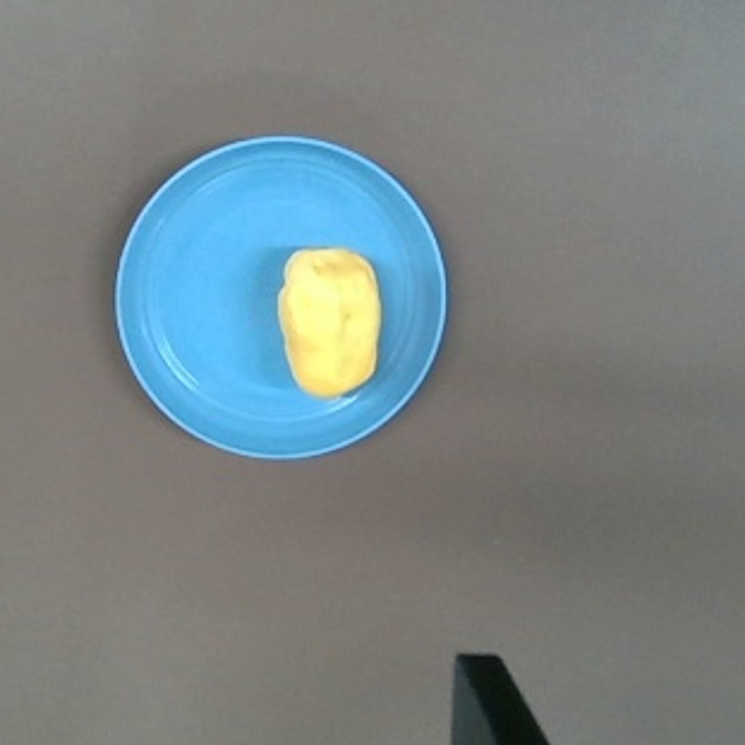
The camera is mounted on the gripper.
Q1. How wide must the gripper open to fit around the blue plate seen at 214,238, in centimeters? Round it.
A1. Probably around 20 cm.

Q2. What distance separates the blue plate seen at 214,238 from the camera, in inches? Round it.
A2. Maybe 22 in.

